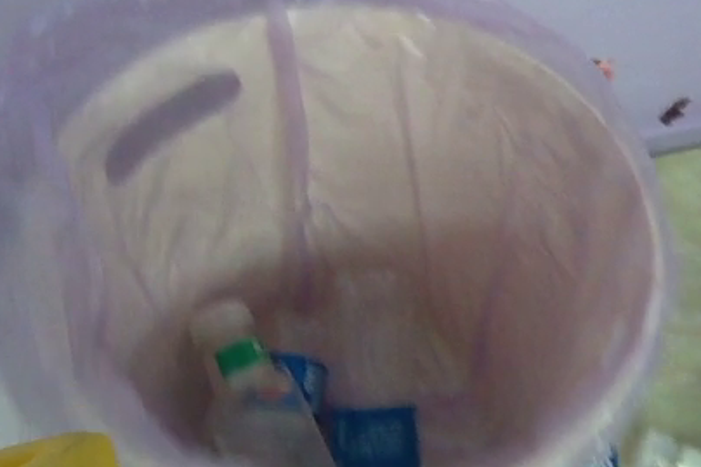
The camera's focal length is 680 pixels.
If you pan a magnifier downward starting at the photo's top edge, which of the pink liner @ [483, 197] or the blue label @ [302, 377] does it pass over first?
the pink liner
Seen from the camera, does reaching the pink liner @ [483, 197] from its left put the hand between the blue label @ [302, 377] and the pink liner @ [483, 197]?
yes
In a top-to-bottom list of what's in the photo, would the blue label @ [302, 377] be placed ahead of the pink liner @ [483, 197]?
no
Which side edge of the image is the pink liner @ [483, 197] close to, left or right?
right
